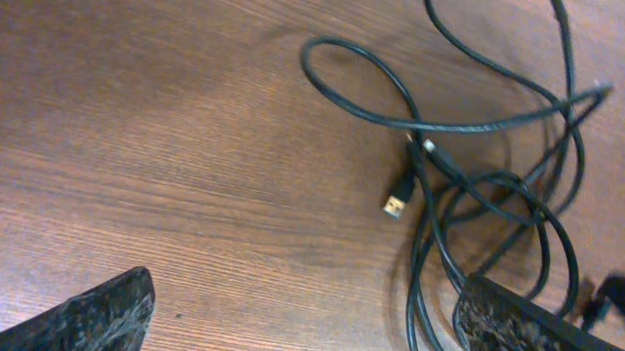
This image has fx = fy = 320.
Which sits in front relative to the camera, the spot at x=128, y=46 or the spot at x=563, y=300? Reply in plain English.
The spot at x=128, y=46, I think.
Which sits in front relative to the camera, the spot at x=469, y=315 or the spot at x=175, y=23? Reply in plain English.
The spot at x=469, y=315, I think.
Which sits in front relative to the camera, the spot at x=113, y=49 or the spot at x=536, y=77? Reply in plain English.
The spot at x=113, y=49, I think.
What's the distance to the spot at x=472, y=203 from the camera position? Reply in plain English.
It's roughly 264 mm from the lens.
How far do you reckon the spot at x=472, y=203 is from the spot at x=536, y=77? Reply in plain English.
They're about 149 mm apart.
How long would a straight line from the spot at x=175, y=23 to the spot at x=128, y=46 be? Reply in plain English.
Straight line: 37 mm.
